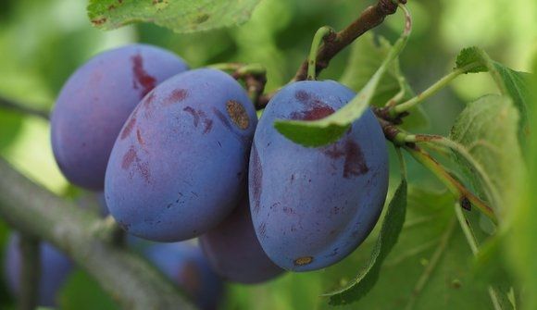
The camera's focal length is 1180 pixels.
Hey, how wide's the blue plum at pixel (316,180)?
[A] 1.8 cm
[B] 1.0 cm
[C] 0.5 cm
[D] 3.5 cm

[D] 3.5 cm

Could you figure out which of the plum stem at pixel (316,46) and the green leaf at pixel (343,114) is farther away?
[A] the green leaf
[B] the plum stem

[B] the plum stem

